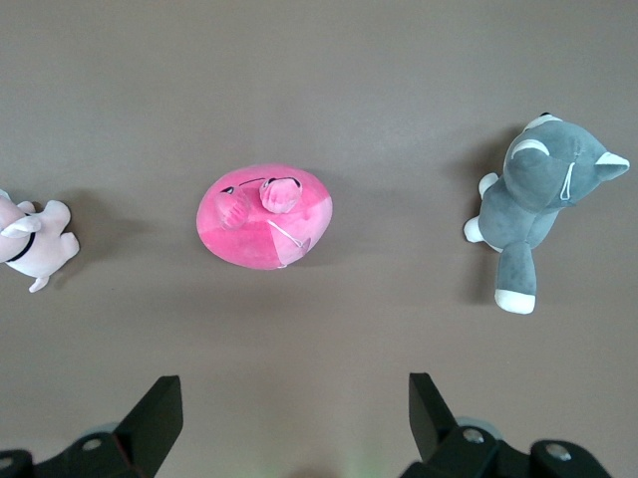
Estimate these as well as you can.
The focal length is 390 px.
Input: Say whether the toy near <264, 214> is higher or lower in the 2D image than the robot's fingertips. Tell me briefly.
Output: The toy near <264, 214> is higher in the 2D image.
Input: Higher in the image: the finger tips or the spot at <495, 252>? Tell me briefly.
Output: In the image, the spot at <495, 252> appears higher than the finger tips.
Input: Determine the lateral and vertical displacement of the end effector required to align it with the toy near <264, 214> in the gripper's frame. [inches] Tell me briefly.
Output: Go 2.2 in left and 2.2 in up.
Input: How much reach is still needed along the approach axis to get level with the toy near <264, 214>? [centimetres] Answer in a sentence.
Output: The along-axis distance from the fingertips to the toy near <264, 214> works out to 31.8 cm.
